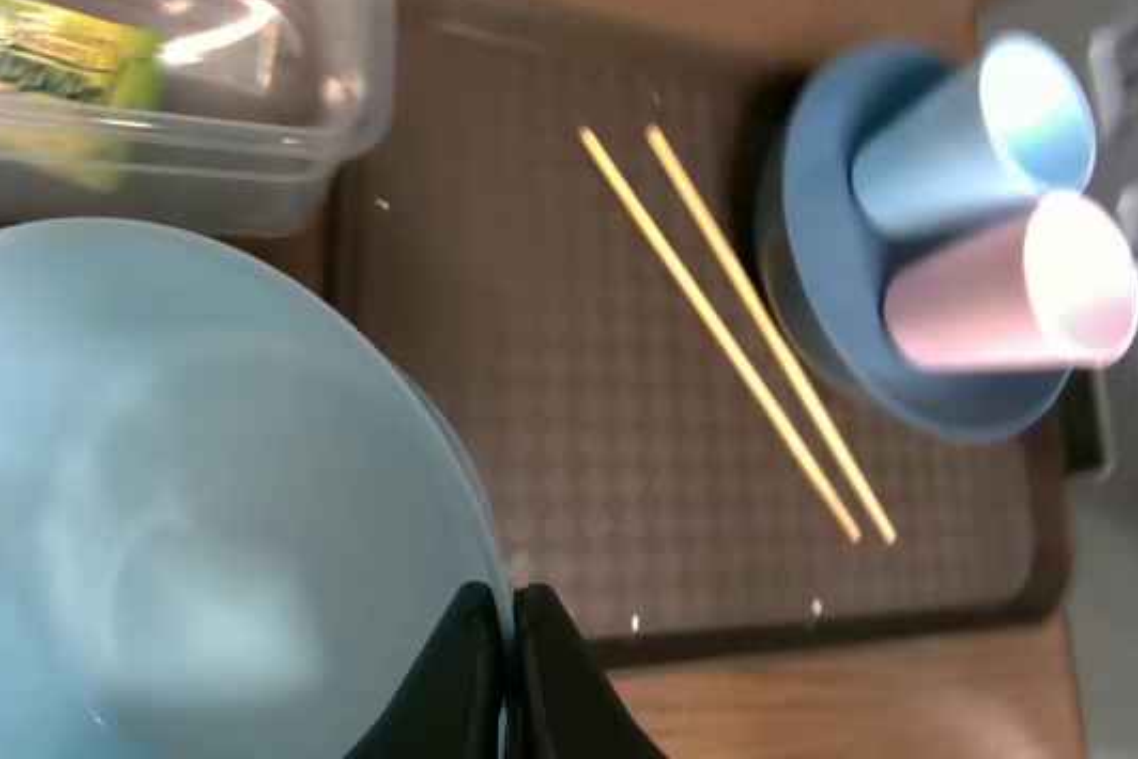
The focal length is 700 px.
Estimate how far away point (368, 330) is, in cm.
28.1
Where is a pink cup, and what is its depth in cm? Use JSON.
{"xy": [1019, 300], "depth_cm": 29.5}
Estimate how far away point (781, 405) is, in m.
0.344
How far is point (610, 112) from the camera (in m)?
0.339
